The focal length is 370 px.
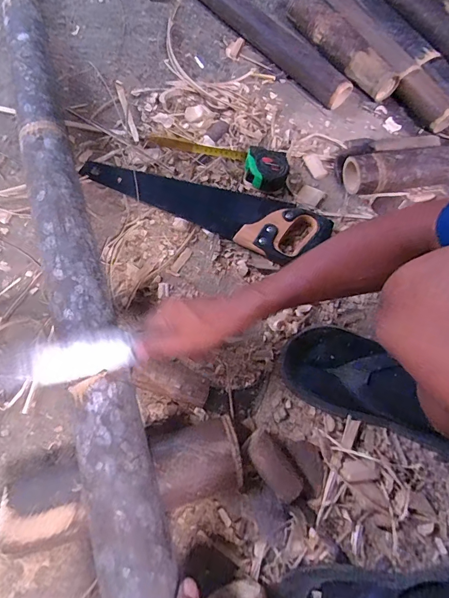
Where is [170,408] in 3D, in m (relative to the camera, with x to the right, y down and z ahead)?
(-0.078, 0.143, 0.553)

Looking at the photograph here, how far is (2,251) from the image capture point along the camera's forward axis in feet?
1.930

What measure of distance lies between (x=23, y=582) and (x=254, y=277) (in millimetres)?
480

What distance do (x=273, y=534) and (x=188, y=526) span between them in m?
0.105

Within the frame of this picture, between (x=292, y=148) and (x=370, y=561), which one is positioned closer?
(x=370, y=561)

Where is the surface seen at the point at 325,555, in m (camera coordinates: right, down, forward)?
(0.120, 0.300, 0.528)

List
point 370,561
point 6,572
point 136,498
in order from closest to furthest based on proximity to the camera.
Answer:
point 136,498 → point 6,572 → point 370,561

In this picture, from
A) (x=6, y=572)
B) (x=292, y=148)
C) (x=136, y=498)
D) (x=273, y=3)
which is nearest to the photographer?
(x=136, y=498)

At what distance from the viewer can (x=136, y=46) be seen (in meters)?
0.742

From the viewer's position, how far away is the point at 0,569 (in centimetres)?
48.8

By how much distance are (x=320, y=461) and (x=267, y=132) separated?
1.894ft

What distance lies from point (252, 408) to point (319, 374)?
0.108 m

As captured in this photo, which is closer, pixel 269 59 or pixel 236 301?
pixel 236 301

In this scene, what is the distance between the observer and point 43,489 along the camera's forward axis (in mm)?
463

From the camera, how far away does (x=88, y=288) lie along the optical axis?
476 millimetres

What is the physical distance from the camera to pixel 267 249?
2.016ft

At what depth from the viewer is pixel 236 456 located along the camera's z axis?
0.493m

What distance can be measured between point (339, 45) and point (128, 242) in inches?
24.15

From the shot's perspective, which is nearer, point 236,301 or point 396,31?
point 236,301

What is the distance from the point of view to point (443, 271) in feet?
0.668

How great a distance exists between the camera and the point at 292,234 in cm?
64.7

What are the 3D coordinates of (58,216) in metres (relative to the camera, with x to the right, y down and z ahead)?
(-0.236, -0.122, 0.495)

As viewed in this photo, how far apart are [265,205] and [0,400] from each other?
1.664 ft
